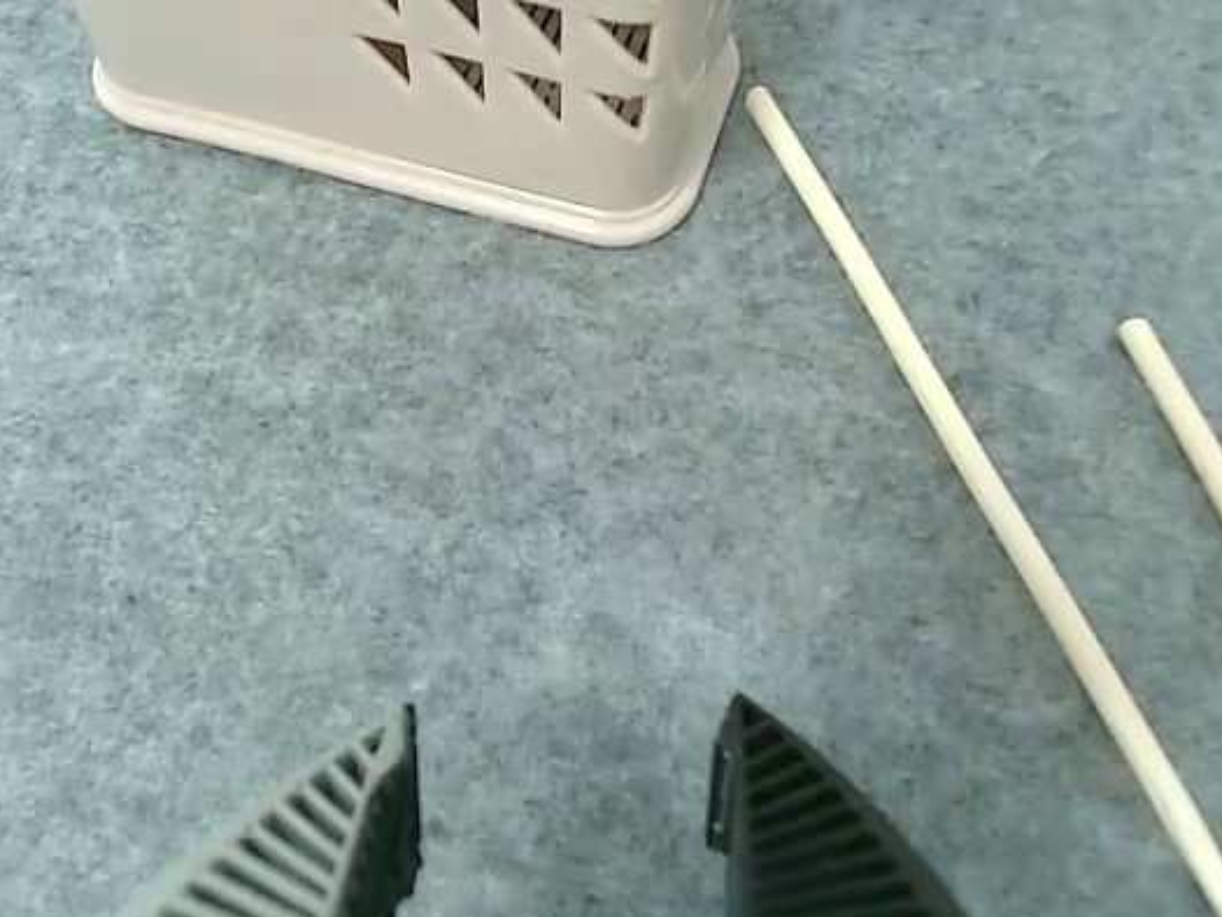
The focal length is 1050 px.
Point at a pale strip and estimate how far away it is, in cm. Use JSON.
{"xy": [1176, 808], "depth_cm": 17.6}
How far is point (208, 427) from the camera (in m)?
0.216
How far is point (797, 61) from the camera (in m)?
0.242
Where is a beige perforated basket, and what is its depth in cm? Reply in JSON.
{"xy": [566, 117], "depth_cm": 20.8}
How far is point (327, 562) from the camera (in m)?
0.203
